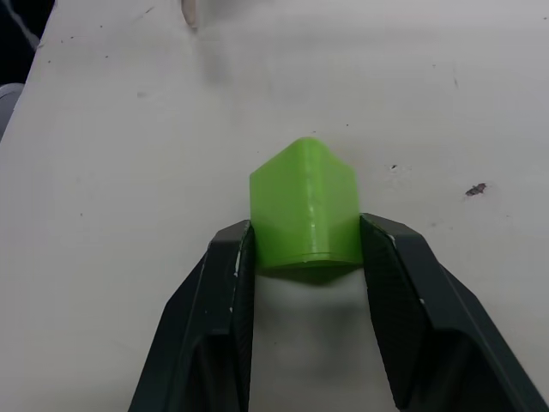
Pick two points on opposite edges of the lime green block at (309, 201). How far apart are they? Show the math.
Real span: about 3.0 cm
Edges: (251, 205), (357, 199)
Span in the image = sqrt((357 - 251)^2 + (205 - 199)^2) = 106 px
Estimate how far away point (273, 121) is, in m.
0.122
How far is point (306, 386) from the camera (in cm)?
8.3
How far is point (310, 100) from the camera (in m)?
0.125
